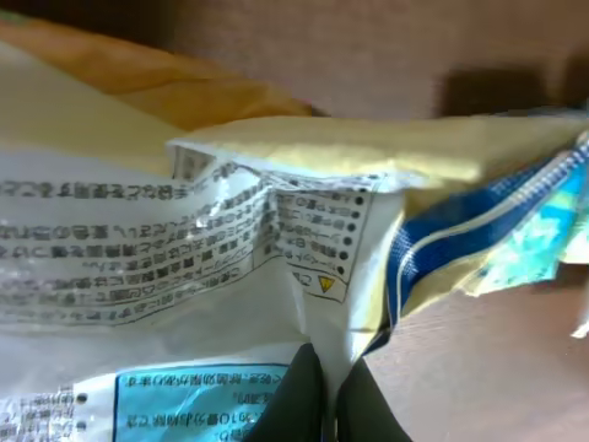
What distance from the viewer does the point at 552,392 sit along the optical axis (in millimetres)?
298

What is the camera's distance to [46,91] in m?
0.11

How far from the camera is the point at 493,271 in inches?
6.13

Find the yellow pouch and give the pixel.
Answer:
(123, 246)

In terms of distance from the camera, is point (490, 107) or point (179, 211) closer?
point (179, 211)

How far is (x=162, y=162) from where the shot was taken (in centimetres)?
11.8

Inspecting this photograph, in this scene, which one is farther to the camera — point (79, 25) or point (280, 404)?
point (79, 25)

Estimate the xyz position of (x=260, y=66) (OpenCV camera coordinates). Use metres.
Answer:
(-0.010, -0.047, 0.123)

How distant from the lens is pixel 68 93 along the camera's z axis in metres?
0.11

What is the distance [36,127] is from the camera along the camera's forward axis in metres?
0.11

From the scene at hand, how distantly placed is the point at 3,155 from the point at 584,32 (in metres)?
0.21

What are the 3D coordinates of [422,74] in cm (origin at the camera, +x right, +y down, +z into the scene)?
(4.6, -5.3, 14.0)

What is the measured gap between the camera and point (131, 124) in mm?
114

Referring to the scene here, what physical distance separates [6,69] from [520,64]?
17.0cm

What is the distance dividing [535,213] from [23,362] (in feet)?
0.58

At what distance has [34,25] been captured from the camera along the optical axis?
101mm

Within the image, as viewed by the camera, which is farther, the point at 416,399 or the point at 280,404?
the point at 416,399

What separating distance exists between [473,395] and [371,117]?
0.698ft
